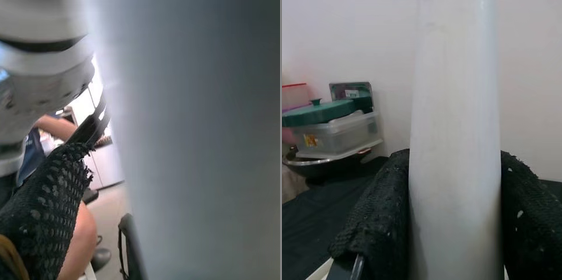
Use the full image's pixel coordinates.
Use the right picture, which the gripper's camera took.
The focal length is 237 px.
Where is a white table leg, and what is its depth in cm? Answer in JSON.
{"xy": [455, 133], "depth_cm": 6.8}
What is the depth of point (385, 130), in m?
0.948
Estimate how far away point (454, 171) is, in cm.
6.6
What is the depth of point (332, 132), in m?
0.793
